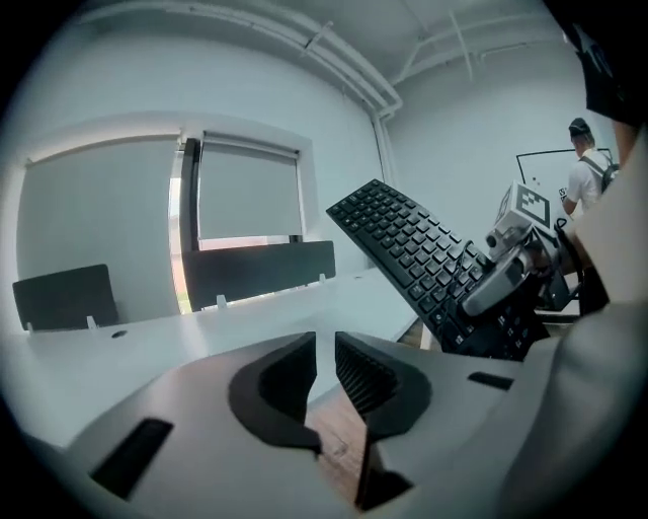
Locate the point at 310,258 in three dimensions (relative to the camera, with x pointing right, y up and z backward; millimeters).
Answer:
(-79, 2, -841)

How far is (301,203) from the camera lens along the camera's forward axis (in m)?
1.109

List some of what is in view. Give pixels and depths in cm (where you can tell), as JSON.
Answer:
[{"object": "person", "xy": [586, 178]}, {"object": "keyboard", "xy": [426, 253], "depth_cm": 17.2}]

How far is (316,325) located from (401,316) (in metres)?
0.246

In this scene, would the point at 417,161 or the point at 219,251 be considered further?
the point at 417,161

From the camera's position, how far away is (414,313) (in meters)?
0.406

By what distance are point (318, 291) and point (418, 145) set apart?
2126mm

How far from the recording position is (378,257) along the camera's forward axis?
0.190 metres

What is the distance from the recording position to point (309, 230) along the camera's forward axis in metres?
1.083

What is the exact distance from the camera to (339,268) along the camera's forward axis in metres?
1.099

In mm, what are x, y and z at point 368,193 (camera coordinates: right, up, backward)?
(75, 115, -248)

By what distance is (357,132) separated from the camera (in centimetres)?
134.1

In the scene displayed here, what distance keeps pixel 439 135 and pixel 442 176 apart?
1.798 feet

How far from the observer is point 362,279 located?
899mm

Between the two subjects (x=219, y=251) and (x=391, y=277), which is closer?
(x=391, y=277)

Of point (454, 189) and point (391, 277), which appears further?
point (454, 189)

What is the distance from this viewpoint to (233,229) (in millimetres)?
816

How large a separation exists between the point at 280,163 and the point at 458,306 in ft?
4.090
